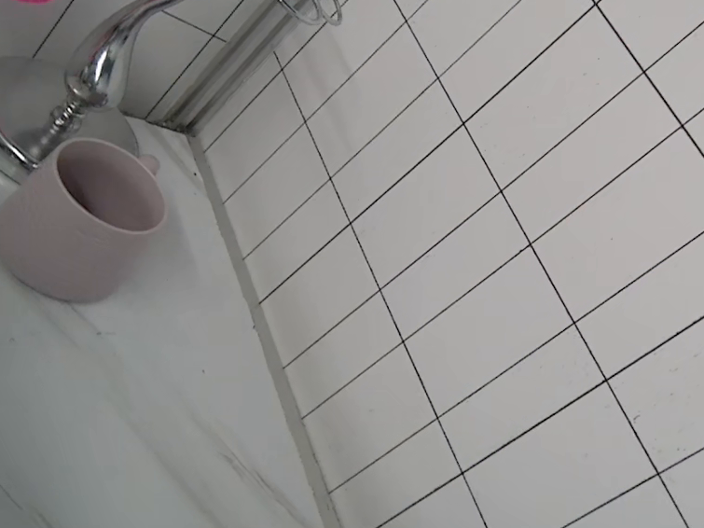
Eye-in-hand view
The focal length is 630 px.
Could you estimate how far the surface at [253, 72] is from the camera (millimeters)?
809 millimeters.

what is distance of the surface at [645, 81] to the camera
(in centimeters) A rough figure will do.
49 centimeters.

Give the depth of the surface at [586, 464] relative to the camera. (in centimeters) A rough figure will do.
50 centimeters.

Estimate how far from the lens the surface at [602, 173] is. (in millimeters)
512 millimeters.

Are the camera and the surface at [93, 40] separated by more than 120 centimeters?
No.

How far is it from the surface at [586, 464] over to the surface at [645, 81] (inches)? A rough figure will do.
12 inches.

